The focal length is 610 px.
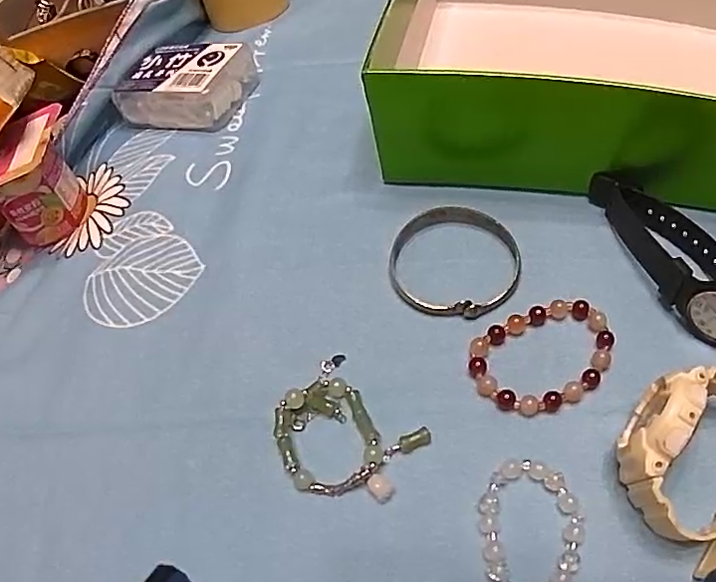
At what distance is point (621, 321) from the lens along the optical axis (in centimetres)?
25.5

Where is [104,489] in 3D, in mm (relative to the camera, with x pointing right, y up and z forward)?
(-119, -85, 253)

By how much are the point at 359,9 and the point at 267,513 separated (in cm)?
38.1

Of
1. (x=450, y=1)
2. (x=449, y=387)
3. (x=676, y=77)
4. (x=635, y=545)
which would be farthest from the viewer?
(x=450, y=1)

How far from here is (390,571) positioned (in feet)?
0.69

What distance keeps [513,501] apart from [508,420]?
1.36 inches

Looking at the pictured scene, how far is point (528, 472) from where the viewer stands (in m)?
0.22

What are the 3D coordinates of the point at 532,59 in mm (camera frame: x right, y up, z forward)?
(109, 156, 373)

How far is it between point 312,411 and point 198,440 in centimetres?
5.3

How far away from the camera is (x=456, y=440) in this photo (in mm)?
237

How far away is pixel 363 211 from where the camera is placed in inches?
12.50

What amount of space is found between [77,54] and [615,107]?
423 mm

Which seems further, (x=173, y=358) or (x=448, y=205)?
(x=448, y=205)

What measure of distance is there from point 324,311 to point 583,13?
30.4 centimetres

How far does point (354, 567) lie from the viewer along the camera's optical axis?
0.21m

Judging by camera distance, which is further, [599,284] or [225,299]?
[225,299]

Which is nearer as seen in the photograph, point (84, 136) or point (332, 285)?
point (332, 285)

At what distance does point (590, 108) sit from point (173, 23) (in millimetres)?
328

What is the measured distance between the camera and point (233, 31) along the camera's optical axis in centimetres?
46.6

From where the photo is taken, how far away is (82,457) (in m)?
0.26

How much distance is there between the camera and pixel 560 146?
277 mm

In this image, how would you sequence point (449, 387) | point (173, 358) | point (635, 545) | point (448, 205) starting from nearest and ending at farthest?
point (635, 545)
point (449, 387)
point (173, 358)
point (448, 205)

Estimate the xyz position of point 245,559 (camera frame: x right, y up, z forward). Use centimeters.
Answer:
(-4.7, -10.4, 22.4)
